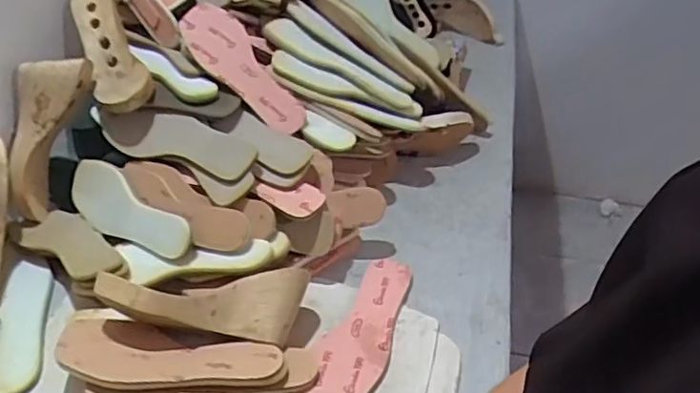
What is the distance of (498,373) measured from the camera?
0.707 metres

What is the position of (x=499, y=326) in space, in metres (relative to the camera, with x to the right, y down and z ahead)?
(0.176, 0.154, 0.728)

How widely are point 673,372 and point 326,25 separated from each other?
2.454 feet

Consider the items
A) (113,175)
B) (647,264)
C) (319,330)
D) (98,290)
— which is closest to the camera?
(647,264)

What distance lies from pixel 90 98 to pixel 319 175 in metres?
0.337

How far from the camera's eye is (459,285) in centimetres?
78.7

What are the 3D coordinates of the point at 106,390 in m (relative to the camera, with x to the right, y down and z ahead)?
(-0.248, 0.198, 0.628)

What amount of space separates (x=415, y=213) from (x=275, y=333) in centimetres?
32.0

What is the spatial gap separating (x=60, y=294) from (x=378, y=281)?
40.1 cm

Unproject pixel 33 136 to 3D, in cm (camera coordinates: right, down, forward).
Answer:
(-41.9, -7.9, 81.8)

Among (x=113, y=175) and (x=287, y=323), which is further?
(x=113, y=175)

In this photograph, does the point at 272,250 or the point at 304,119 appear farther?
the point at 304,119

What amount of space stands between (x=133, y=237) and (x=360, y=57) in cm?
41.2

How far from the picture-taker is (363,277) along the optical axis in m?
0.785

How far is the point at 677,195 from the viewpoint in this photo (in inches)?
10.39

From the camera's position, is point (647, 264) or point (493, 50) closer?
point (647, 264)

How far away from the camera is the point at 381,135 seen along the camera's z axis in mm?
891

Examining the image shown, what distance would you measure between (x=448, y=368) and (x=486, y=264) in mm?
186

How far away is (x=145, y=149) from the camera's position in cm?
81.9

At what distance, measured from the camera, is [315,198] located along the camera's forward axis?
76.1 cm

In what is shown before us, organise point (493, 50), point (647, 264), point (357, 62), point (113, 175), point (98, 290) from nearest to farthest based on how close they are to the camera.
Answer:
point (647, 264)
point (98, 290)
point (113, 175)
point (357, 62)
point (493, 50)

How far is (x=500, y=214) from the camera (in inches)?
34.82

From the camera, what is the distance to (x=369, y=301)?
0.752 m
